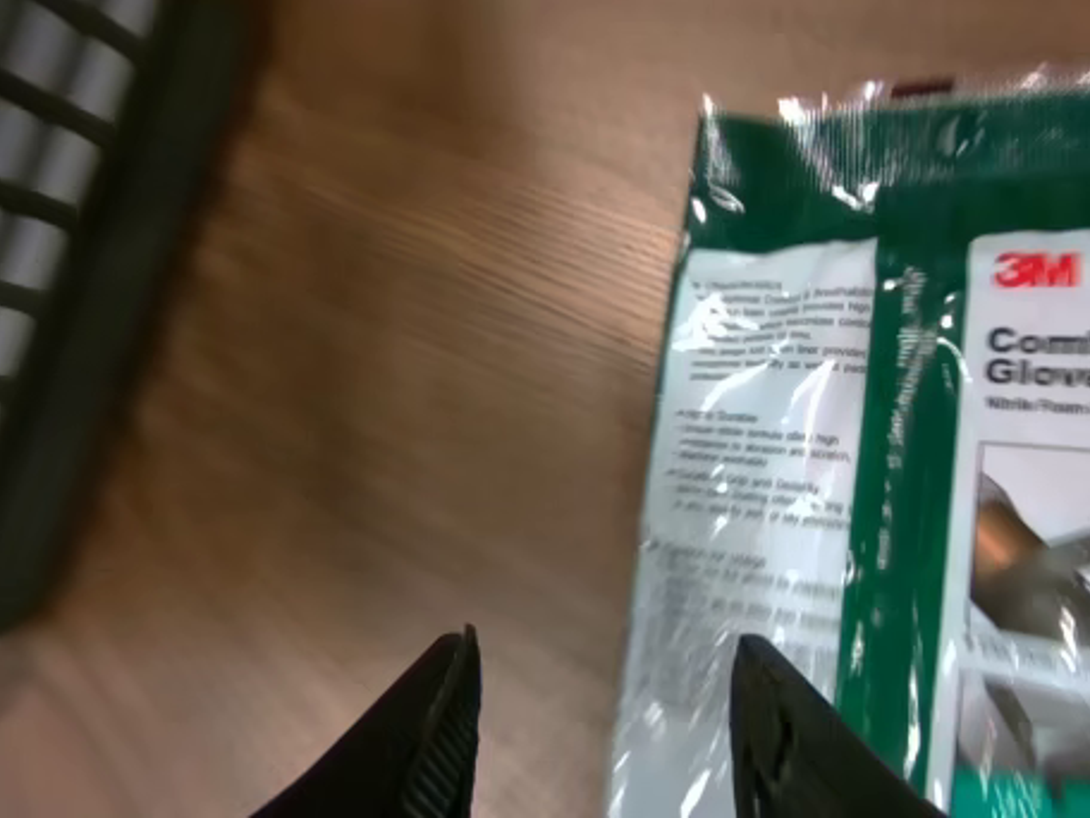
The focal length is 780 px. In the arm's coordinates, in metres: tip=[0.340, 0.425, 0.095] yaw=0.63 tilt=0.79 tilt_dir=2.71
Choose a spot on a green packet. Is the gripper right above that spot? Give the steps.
Green packet: pixel (986, 455)
Going straight down, the gripper lands at: (789, 628)
Error right in the image ≈ 0.045 m
Error up in the image ≈ 0.038 m
Image right, in the arm's axes = (cos(yaw), sin(yaw)) = (cos(0.63), sin(0.63)) = (0.808, 0.589)
Image up, in the arm's axes = (-sin(yaw), cos(yaw)) = (-0.589, 0.808)
Move = error right · image right + error up · image up = 0.045 · (0.808, 0.589) + 0.038 · (-0.589, 0.808) = (0.014, 0.057) m
Goal = tip + move = (0.340, 0.425) + (0.014, 0.057) = (0.354, 0.482) m
Distance to move = √(0.014² + 0.057²) = 0.059 m
Lined up (within 0.02 m)? 0.059 ≥ 0.02, so no
